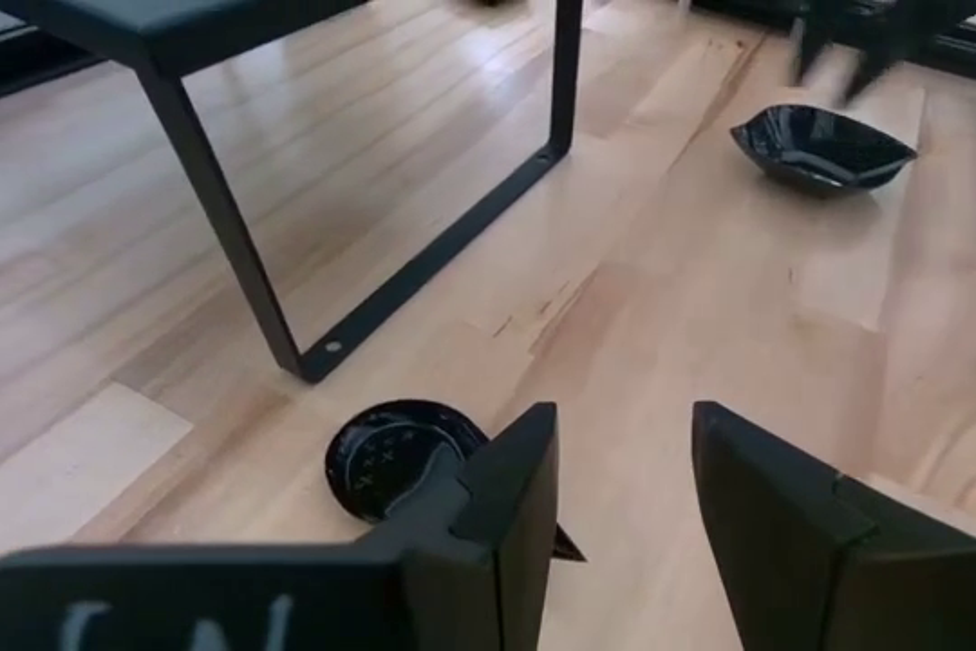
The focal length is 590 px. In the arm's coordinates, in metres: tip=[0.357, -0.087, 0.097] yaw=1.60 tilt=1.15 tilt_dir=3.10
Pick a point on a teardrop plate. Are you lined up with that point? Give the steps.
Teardrop plate: pixel (400, 458)
Going straight down, the gripper lands at: (561, 626)
Offset right in the picture ≈ -0.059 m
Offset up in the picture ≈ 0.050 m
Picture right, in the arm's axes = (cos(yaw), sin(yaw)) = (cos(1.60), sin(1.60)) = (-0.029, 1.000)
Picture up, in the arm's axes = (-sin(yaw), cos(yaw)) = (-1.000, -0.029)
Move = offset right * picture right + offset up * picture up = -0.059 * (-0.029, 1.000) + 0.050 * (-1.000, -0.029) = (-0.048, -0.060) m
Target = tip + move = (0.357, -0.087) + (-0.048, -0.060) = (0.309, -0.147) m
Length of the move = sqrt((-0.048)^2 + (-0.060)^2) = 0.077 m
Lined up (within 0.02 m)? 0.077 >= 0.02, so no
